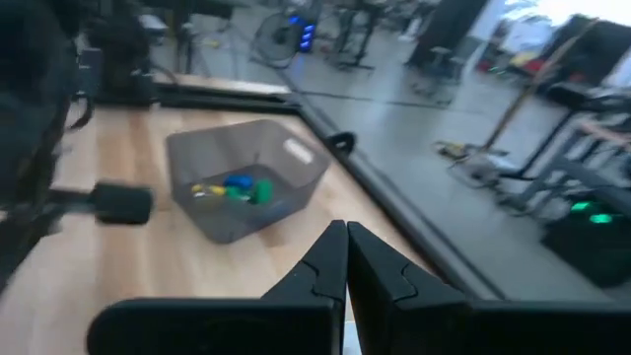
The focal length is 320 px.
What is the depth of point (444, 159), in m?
3.285
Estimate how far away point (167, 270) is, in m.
0.337
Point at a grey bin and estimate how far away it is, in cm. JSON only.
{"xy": [252, 148], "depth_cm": 52.7}
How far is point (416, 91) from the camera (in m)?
5.064
